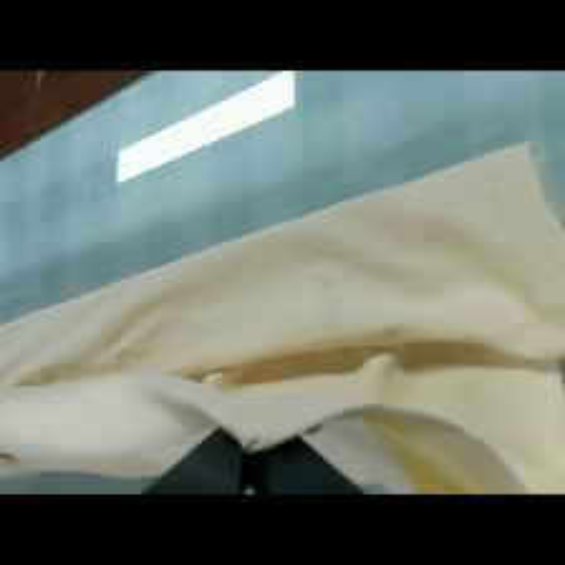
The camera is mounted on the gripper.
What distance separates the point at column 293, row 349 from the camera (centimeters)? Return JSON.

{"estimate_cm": 35.3}

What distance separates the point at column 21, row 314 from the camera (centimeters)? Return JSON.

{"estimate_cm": 60.1}

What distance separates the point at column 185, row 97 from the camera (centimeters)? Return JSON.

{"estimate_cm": 47.5}

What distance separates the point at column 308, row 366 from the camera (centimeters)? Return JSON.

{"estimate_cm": 35.1}

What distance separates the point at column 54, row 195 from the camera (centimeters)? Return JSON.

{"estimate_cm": 58.8}

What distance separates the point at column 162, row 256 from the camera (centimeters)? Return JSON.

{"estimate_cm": 47.2}

